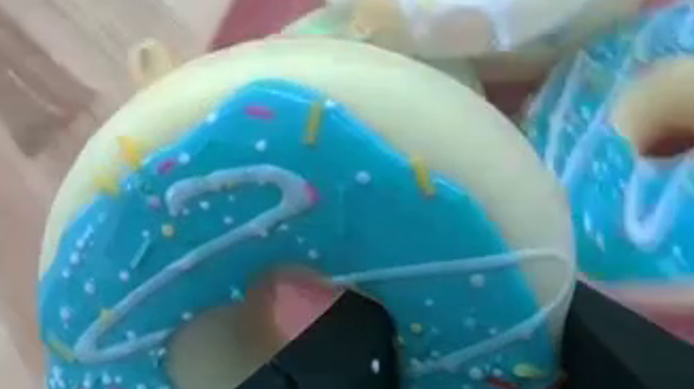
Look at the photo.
How much distance separates the camera from the donut at pixel (x=305, y=275) (cm)? 8.8 cm
Camera-to-spot at (x=230, y=356) range (cm)? 9.7 cm
What's the depth of the spot at (x=301, y=115) in this frame (cm)? 7.9 cm
What's the distance from my viewpoint to the spot at (x=71, y=243) (cm)? 9.2 cm
